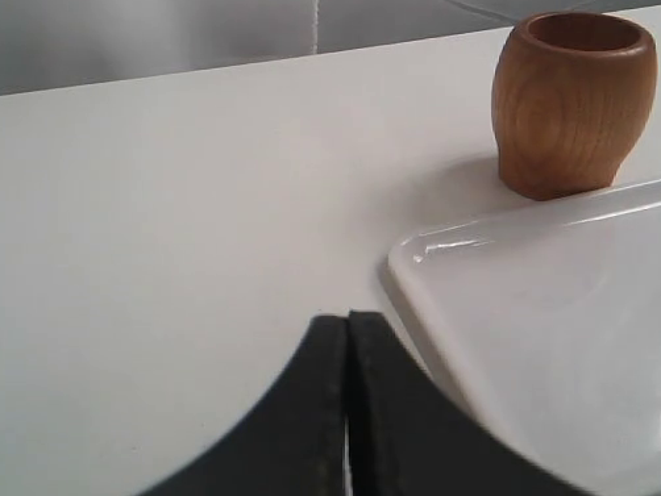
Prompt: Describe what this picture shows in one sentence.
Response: A dark gripper reaches over a pale tabletop, with a shallow white tray on the right and a rounded brown wooden cup standing behind it.

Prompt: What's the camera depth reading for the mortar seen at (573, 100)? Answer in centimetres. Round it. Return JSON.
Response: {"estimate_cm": 35}

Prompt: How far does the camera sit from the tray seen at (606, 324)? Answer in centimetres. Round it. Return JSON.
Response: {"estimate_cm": 33}

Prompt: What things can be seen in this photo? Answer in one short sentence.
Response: A brown wooden cup, a shallow white tray and dark gripper fingers are in view on a pale table.

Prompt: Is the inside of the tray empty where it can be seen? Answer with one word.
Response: Yes

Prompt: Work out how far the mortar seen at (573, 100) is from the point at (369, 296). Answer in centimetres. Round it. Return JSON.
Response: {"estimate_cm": 16}

